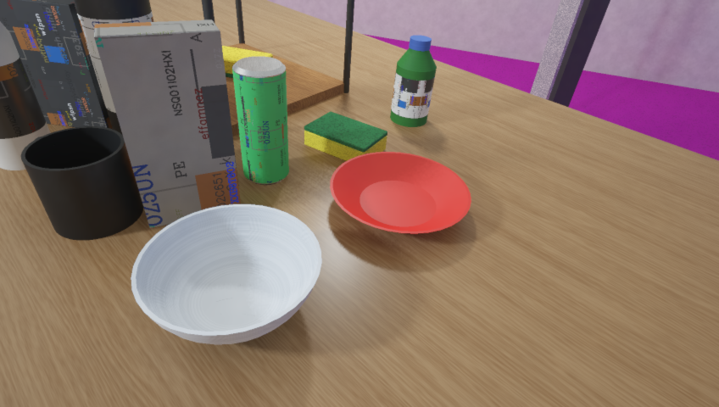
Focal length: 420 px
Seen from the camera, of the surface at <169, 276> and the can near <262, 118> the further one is the can near <262, 118>.
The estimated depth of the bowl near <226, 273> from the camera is 0.372 m.
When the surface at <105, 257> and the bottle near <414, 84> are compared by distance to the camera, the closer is the surface at <105, 257>.
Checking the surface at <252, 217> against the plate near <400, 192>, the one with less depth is the surface at <252, 217>.
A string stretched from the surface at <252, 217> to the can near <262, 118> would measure 0.115 m.
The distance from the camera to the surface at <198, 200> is 0.423 m.
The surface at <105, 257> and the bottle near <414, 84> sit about 0.434 m from each other.
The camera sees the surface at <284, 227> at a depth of 0.376 m.
